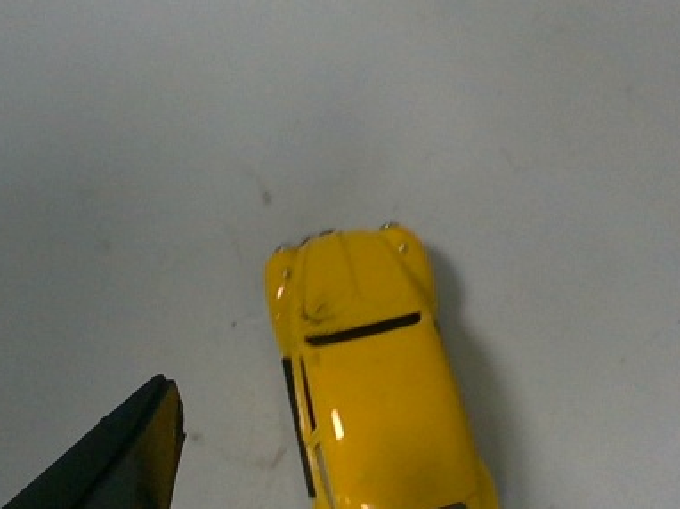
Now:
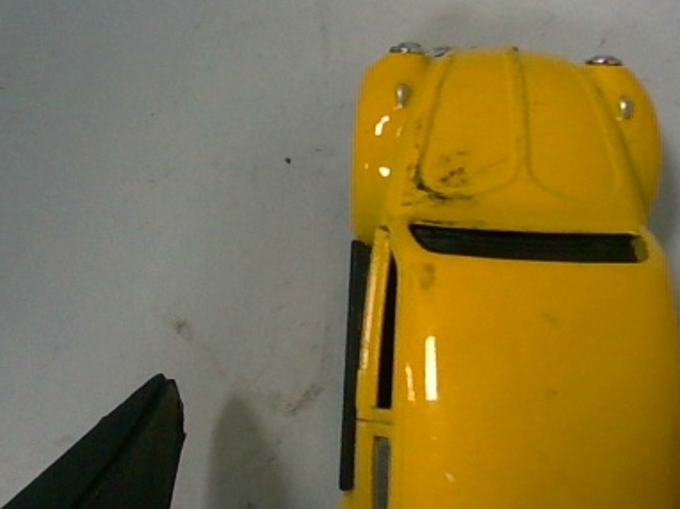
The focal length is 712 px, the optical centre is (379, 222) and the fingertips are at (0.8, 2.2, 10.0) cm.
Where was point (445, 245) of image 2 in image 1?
[324, 342]
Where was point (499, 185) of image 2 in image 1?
[345, 306]
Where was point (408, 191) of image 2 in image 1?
[301, 322]
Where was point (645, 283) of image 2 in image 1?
[421, 333]
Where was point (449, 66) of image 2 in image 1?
[307, 251]
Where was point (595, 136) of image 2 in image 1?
[389, 267]
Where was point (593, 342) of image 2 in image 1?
[402, 368]
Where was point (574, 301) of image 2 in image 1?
[387, 350]
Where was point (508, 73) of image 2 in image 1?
[338, 247]
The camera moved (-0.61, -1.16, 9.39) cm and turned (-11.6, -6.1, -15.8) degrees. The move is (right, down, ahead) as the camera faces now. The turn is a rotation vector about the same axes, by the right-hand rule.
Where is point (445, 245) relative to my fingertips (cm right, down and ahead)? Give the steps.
Same point in image 1: (324, 342)
Lens distortion: small
Without the rotation = (324, 342) rotated by (11.6, 6.1, 15.8) degrees = (389, 189)
Shift in x = 389 − 445 = -56 px
Pixels from centre = 389 − 379 = 10 px
Depth = (focal length × move right − pixels from centre × move ahead) ÷ shift = (712 × (-0.61) − 10 × 9.39) ÷ (-56) = (-434.32 − 93.9) ÷ (-56) = -528.22 ÷ (-56) = 9.4 cm
Right of the camera = (x − centre x) × depth ÷ focal length = (445 − 379) × 9.4 ÷ 712 = 0.9 cm
Down from the camera = (y − centre y) × depth ÷ focal length = (245 − 222) × 9.4 ÷ 712 = 0.3 cm
Offset = (right, down, depth) − fingertips = (0.9, 0.3, 9.4) − (0.8, 2.2, 10.0) = (0.1, -1.9, -0.6) cm
Would the fingertips close on that exact spot? no
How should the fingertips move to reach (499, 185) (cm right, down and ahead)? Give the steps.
Same point in image 1: (345, 306)
Lens distortion: small
Without the rotation = (345, 306) rotated by (11.6, 6.1, 15.8) degrees = (418, 161)
Shift in x = 418 − 499 = -81 px
Pixels from centre = 418 − 379 = 39 px
Depth = (focal length × move right − pixels from centre × move ahead) ÷ shift = (712 × (-0.61) − 39 × 9.39) ÷ (-81) = (-434.32 − 366.21) ÷ (-81) = -800.53 ÷ (-81) = 9.9 cm
Right of the camera = (x − centre x) × depth ÷ focal length = (499 − 379) × 9.9 ÷ 712 = 1.7 cm
Down from the camera = (y − centre y) × depth ÷ focal length = (185 − 222) × 9.9 ÷ 712 = -0.5 cm
Offset = (right, down, depth) − fingertips = (1.7, -0.5, 9.9) − (0.8, 2.2, 10.0) = (0.9, -2.7, -0.1) cm
Would the fingertips close on that exact spot? no
